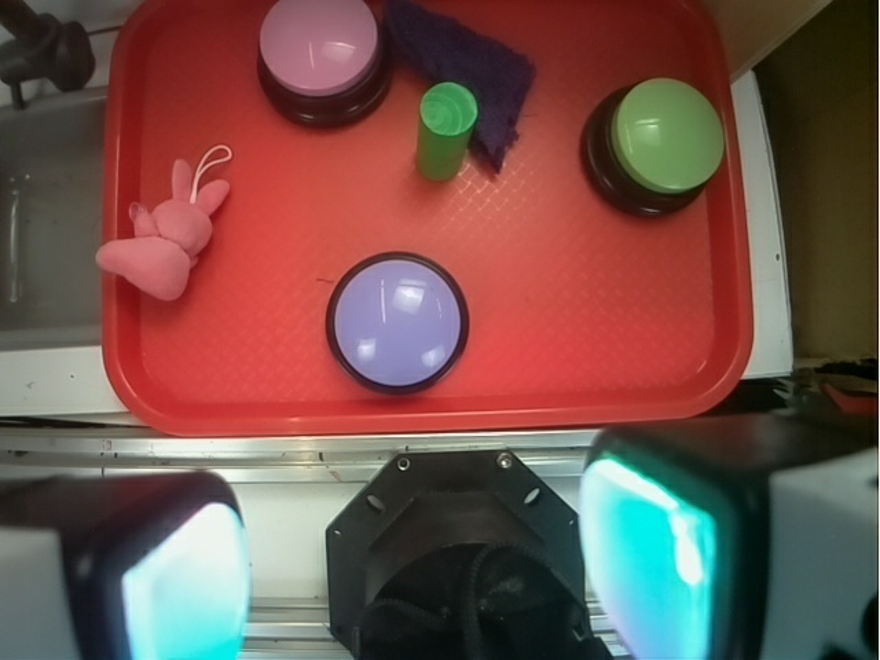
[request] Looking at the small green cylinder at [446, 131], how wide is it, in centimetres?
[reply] About 2.9 centimetres across.
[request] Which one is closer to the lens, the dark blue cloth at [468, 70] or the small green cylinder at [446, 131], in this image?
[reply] The small green cylinder sits closer.
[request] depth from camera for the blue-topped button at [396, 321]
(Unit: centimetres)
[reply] Its depth is about 26.0 centimetres.
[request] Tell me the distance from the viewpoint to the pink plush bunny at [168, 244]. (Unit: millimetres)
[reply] It's 263 millimetres away.
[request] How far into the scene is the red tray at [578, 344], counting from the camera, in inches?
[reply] The depth is 11.5 inches.
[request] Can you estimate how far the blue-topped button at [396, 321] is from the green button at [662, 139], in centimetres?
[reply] Roughly 19.2 centimetres.
